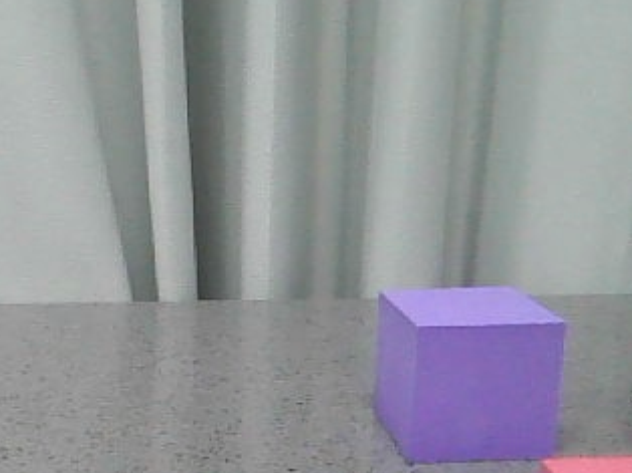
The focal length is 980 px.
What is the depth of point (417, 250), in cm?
67.2
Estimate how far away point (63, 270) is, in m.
0.666
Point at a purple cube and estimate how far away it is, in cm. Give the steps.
Position in the image: (469, 355)
Edges: (377, 375), (560, 375)
Span in the image = 560 − 377 = 183 px
Real span ≈ 8.0 cm
Distance from the camera = focal length × real span ÷ span in the image = 980 × 8.0 ÷ 183 = 42.8 cm
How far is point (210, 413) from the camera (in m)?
0.471
